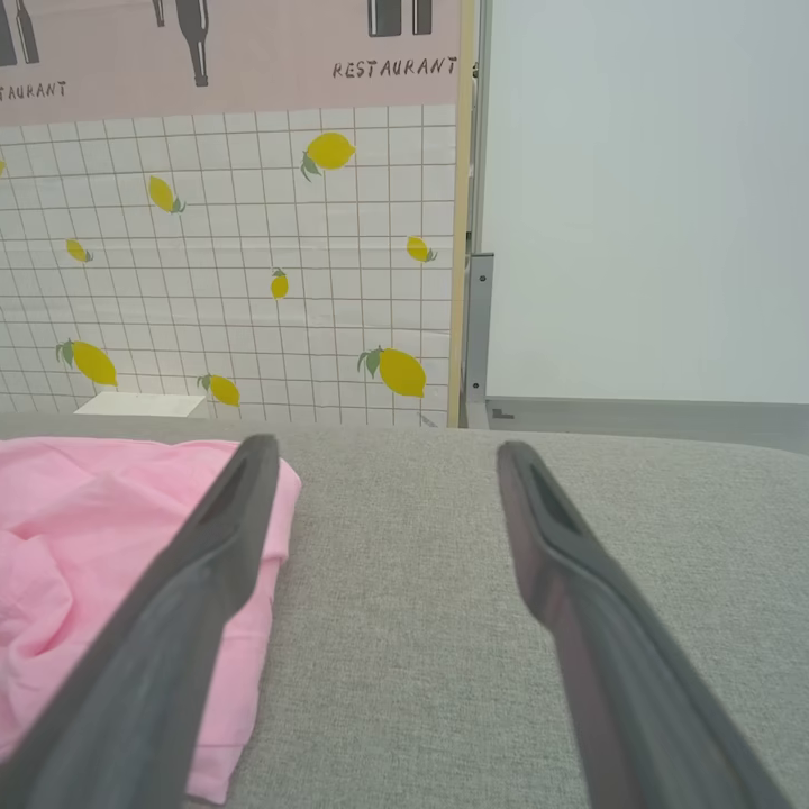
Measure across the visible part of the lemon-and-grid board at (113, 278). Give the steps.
Real span ≈ 47.2 cm
Endpoints: (113, 120), (113, 389)
Apparent span = 389 - 120 = 269 px
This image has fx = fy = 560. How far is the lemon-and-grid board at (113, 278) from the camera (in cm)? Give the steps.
Distance from the camera = focal length × real span / apparent span = 560 × 47.2 / 269 = 98.3 cm
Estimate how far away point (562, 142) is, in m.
0.871
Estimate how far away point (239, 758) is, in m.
0.215
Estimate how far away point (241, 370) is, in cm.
100.7
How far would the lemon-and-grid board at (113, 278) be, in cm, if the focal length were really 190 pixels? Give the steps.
Distance from the camera = focal length × real span / apparent span = 190 × 47.2 / 269 = 33.3 cm
